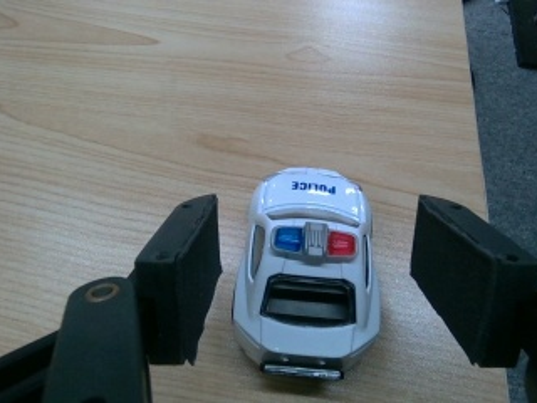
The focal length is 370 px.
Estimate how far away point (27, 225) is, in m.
0.13
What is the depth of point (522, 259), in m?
0.07
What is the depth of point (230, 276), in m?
0.13
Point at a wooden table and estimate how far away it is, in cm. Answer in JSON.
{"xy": [96, 108], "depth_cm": 15.8}
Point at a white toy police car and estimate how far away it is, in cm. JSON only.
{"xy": [309, 267], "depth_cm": 9.2}
